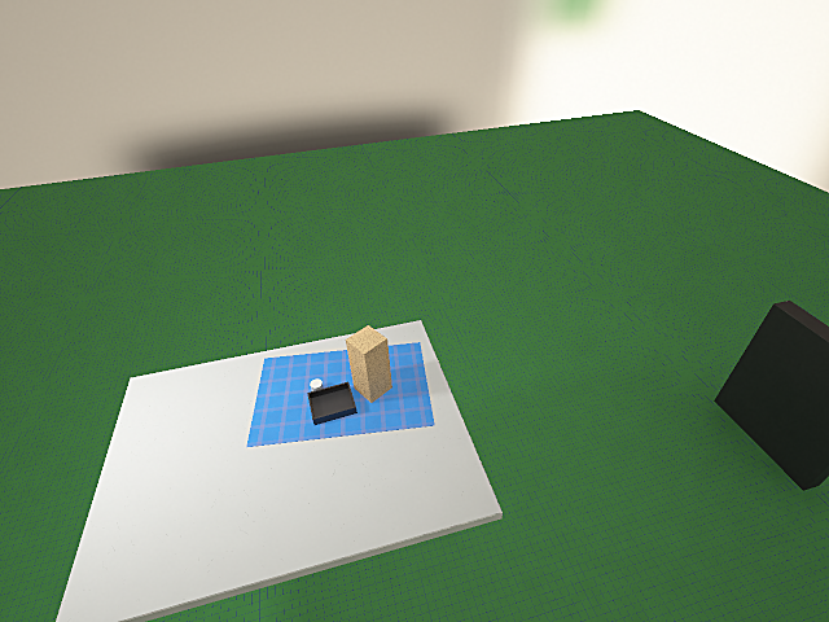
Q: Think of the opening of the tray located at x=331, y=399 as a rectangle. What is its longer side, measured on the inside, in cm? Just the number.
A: 10.0
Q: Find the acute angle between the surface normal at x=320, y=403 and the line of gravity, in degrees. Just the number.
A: 1
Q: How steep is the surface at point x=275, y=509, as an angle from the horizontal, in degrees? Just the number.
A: 0
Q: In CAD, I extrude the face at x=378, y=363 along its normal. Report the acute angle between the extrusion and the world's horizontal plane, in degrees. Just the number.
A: 0
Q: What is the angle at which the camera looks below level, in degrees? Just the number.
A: 40
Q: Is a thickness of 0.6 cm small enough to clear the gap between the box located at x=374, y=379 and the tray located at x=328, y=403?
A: Yes
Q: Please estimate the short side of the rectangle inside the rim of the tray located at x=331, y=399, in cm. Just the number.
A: 8.1
